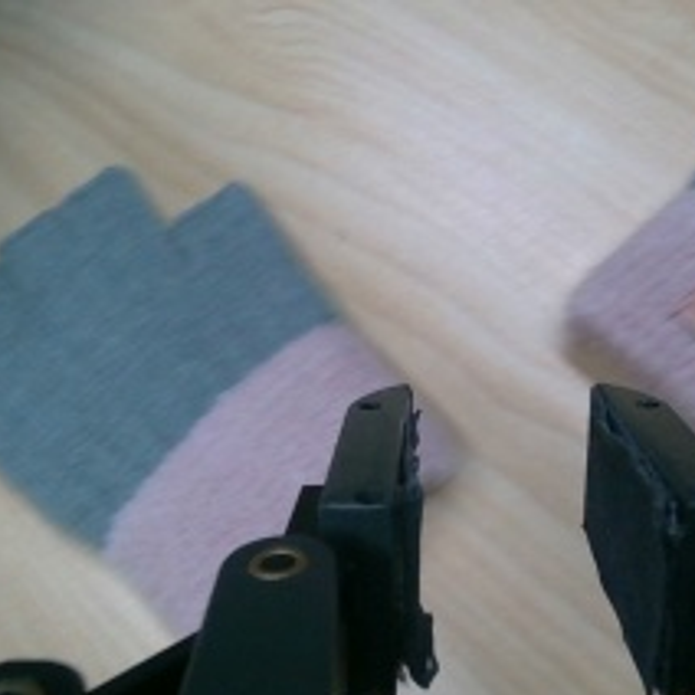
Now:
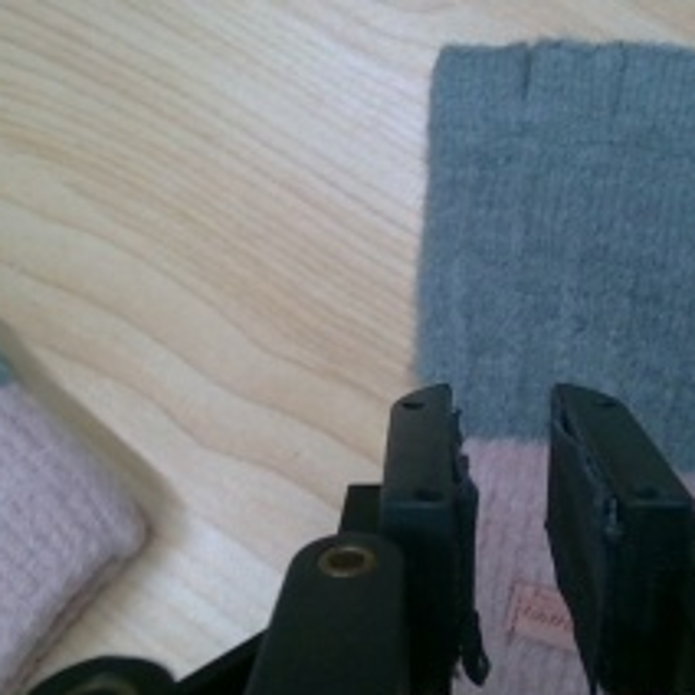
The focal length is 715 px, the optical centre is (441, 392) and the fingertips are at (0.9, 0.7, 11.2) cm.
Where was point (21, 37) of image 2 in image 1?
[363, 53]
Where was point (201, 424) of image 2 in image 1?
[499, 384]
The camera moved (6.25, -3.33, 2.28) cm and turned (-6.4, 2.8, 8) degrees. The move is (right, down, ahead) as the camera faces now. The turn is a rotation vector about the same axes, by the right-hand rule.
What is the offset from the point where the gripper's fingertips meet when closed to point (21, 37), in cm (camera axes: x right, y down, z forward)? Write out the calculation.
In image 1: (363, 53)
Lens distortion: small
Corrected for the turn = (363, 53) rotated by (6.4, -2.8, -8) degrees = (266, -36)
Disparity in x = 266 - 21 = 245 px
Pixels from centre = 266 - 441 = -175 px
Depth = (focal length * move right - pixels from centre * move ahead) / disparity = (715 * 6.25 - (-175) * 2.28) / 245 = (4468.75 - (-399)) / 245 = 4867.75 / 245 = 19.9 cm
Right of the camera ≈ -11.8 cm
Down from the camera ≈ -10.0 cm
From the fingertips = (right, down, depth) - fingertips = (-11.8, -10.0, 19.9) - (0.9, 0.7, 11.2) = (-12.7, -10.7, 8.7) cm
If I closed now, would that point be between the fingertips? no
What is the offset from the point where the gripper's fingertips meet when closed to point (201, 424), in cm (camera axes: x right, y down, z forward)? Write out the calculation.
In image 1: (499, 384)
Lens distortion: small
Corrected for the turn = (499, 384) rotated by (6.4, -2.8, -8) degrees = (457, 298)
Disparity in x = 457 - 201 = 256 px
Pixels from centre = 457 - 441 = 16 px
Depth = (focal length * move right - pixels from centre * move ahead) / disparity = (715 * 6.25 - 16 * 2.28) / 256 = (4468.75 - 36.48) / 256 = 4432.27 / 256 = 17.3 cm
Right of the camera = (x - centre x) * depth / focal length = (201 - 441) * 17.3 / 715 = -5.8 cm
Down from the camera = (y - centre y) * depth / focal length = (424 - 392) * 17.3 / 715 = 0.8 cm
From the fingertips = (right, down, depth) - fingertips = (-5.8, 0.8, 17.3) - (0.9, 0.7, 11.2) = (-6.7, 0.1, 6.1) cm
If I closed now, would that point be between the fingertips? no
